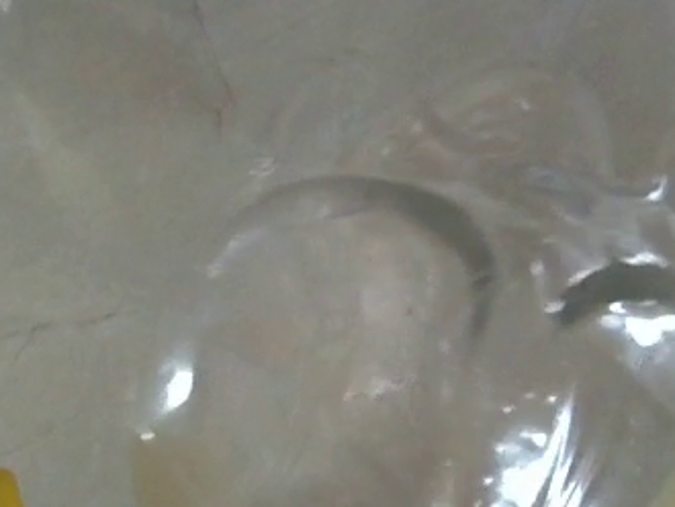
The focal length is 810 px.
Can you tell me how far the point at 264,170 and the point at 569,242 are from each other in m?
0.04

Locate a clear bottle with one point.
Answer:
(406,407)

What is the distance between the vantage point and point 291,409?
0.365ft

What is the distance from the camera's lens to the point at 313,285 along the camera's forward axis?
0.356 feet

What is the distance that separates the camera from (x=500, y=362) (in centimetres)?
10.3

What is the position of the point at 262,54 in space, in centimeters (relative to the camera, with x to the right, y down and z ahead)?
(-0.9, -2.4, 9.5)

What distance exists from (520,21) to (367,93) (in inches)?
0.79

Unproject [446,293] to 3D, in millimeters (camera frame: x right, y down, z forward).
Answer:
(14, 5, 104)

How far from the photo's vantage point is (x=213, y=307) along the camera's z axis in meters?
0.11

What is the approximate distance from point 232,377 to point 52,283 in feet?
0.09

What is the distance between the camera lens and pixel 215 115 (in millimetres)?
99

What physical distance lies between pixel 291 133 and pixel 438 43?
21 millimetres

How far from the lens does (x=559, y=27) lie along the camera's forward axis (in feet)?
0.30

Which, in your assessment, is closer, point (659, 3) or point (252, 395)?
point (659, 3)

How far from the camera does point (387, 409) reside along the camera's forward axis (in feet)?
0.35

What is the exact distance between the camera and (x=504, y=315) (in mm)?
103
